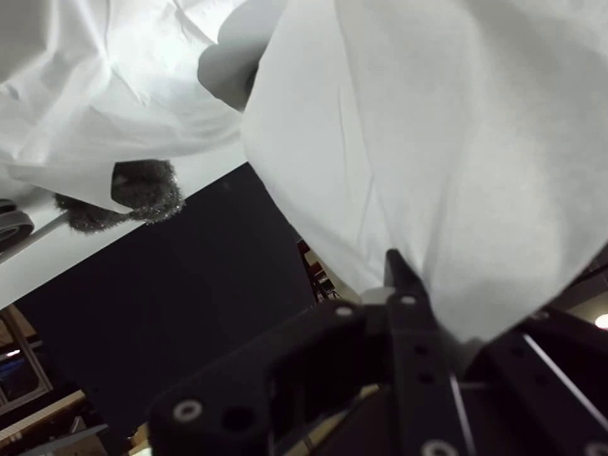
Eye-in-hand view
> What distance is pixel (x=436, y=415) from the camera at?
Somewhere near 7.6 centimetres.
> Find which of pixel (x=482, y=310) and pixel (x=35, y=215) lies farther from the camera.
pixel (x=35, y=215)
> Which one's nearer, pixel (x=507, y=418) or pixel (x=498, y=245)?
Pixel (x=507, y=418), by the look of it.
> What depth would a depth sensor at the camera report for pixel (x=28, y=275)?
It's about 54.4 centimetres away.
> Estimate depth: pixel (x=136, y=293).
Depth: 68.0 centimetres.
